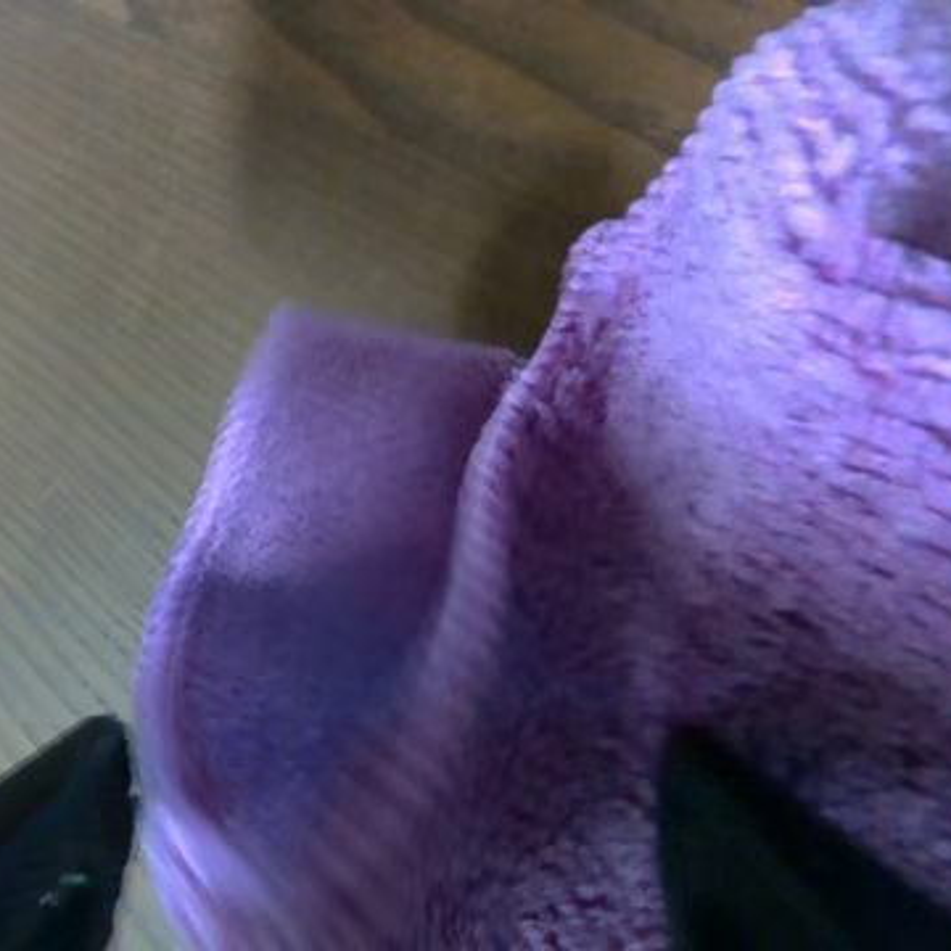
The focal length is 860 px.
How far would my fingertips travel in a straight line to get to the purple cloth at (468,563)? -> approx. 2.6 cm
